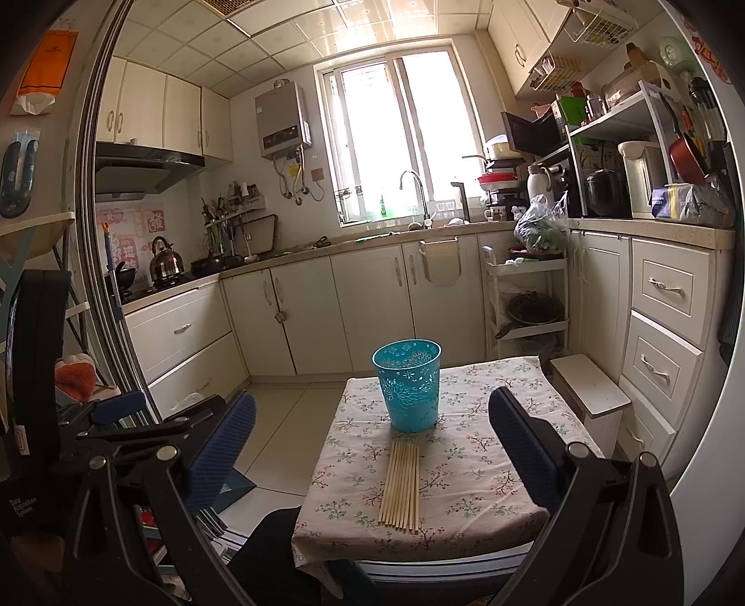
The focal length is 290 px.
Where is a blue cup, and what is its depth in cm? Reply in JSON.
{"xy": [409, 409], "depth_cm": 52.2}
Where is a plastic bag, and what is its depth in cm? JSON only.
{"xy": [539, 232], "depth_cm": 97.0}
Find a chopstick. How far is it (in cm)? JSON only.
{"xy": [399, 506], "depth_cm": 36.4}
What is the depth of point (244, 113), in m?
1.74
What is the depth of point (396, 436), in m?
0.55
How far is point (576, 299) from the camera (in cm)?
99.3
